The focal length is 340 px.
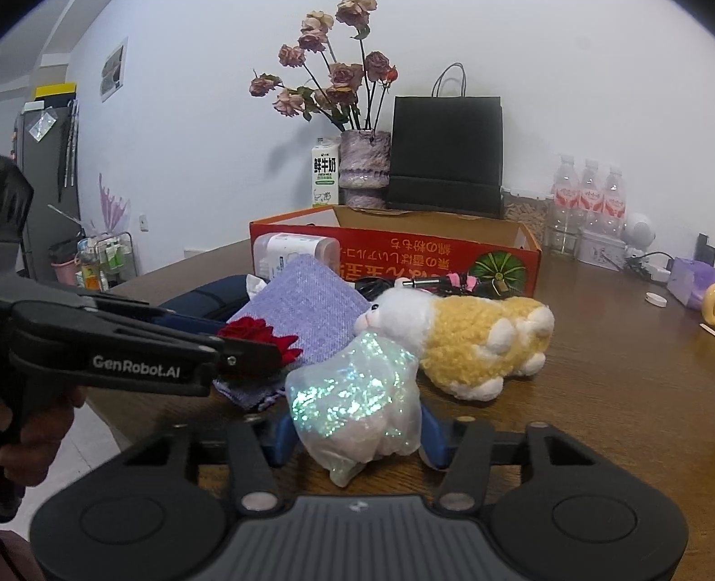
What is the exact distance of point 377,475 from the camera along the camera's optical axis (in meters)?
0.143

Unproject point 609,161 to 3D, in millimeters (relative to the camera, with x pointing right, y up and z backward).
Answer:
(594, 326, -594)

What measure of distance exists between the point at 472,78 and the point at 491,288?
0.739 metres

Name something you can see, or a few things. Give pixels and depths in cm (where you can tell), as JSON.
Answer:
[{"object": "dark cabinet", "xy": [47, 187]}, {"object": "iridescent plastic bag", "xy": [355, 404], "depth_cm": 11.3}]

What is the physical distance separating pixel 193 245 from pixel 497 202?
1217mm

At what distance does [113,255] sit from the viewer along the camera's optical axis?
1430 mm

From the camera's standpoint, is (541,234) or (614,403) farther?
(541,234)

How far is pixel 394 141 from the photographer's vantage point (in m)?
0.735

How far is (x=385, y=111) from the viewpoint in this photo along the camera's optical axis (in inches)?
32.20

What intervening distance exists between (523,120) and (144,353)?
86.3 centimetres

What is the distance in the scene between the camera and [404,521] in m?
0.048

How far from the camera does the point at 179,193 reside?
1.299 m

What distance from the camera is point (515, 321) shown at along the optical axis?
0.187 metres

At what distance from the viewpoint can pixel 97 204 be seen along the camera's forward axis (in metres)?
1.754

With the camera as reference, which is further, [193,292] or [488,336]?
[193,292]

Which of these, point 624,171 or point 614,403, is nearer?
point 614,403

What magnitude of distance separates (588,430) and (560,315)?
19.3 centimetres

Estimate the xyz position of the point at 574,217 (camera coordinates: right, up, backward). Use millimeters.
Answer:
(464, 168, -608)
